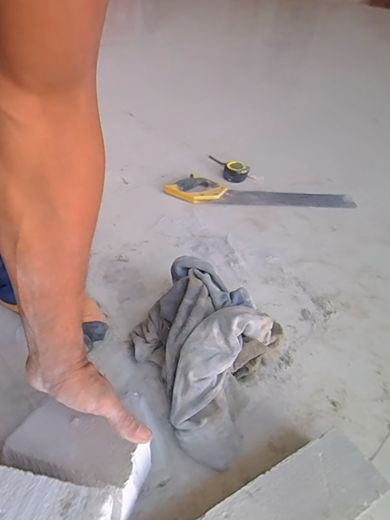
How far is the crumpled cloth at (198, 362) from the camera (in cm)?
55.0
